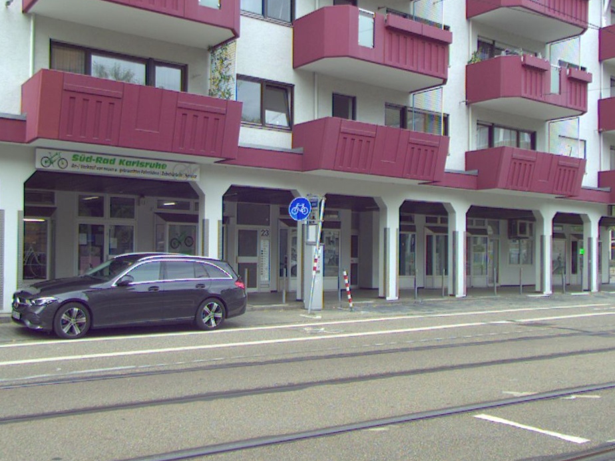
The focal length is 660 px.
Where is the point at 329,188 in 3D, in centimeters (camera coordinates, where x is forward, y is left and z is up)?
(1918, -60, 115)

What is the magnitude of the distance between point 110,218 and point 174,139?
18.0ft

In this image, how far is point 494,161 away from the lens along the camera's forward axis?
21.7 metres

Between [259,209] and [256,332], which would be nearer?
[256,332]

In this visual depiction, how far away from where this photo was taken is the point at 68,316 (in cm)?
1117

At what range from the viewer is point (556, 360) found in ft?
30.4

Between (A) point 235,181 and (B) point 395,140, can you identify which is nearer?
(A) point 235,181

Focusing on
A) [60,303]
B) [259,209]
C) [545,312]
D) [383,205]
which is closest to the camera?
[60,303]

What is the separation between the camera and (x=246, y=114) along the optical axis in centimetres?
2055

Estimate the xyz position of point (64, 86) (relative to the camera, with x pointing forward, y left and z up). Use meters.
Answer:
(12.42, 4.78, 2.74)

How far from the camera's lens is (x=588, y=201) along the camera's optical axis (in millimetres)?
27826

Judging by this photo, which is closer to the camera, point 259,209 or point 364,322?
point 364,322

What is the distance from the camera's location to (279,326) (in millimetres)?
12603

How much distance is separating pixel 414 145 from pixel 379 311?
5.33 meters

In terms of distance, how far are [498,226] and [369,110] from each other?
13125 mm

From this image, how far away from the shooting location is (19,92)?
12927mm

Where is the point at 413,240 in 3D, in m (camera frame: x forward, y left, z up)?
(27.12, -4.18, -0.40)

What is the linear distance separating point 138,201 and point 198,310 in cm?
747

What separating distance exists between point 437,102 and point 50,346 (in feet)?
46.4

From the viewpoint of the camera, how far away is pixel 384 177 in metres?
20.3

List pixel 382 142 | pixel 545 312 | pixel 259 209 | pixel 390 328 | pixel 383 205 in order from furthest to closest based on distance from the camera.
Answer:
pixel 259 209, pixel 383 205, pixel 382 142, pixel 545 312, pixel 390 328

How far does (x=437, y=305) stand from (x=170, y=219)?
8096 mm

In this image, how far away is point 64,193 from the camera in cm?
1775
